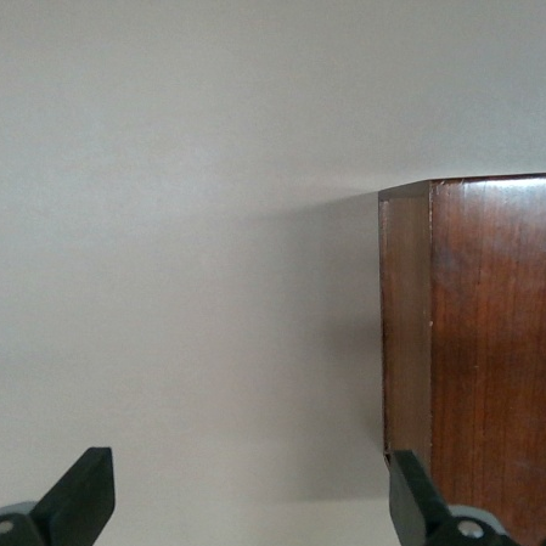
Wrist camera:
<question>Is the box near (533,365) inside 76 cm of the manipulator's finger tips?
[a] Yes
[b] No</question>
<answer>a</answer>
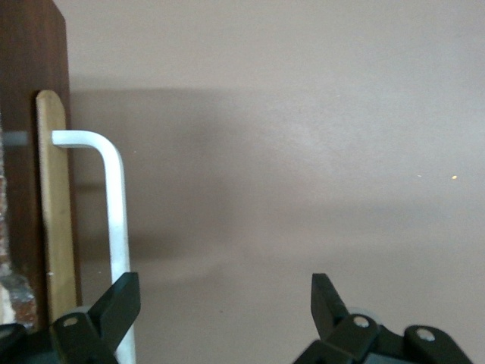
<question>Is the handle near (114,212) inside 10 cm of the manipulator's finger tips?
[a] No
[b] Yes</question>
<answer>b</answer>
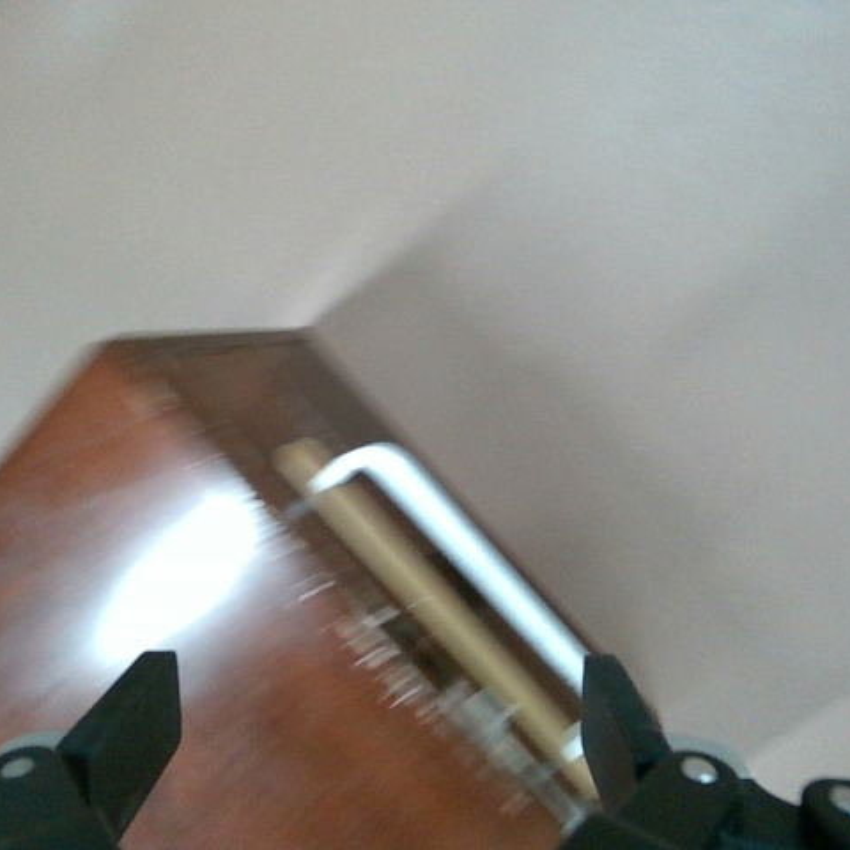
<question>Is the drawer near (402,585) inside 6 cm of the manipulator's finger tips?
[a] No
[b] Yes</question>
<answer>a</answer>
